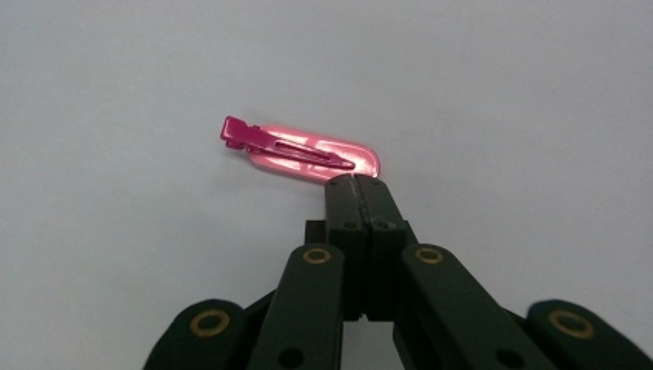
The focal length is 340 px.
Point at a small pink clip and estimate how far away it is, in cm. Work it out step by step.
Location: (308, 156)
Edge pixels: (220, 135), (378, 171)
Span in pixels = sqrt((378 - 220)^2 + (171 - 135)^2) = 162 px
Real span ≈ 5.3 cm
Distance from the camera = focal length * real span / span in pixels = 340 * 5.3 / 162 = 11.1 cm
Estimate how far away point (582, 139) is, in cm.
11.6
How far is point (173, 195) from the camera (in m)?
0.116
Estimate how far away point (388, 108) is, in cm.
12.0
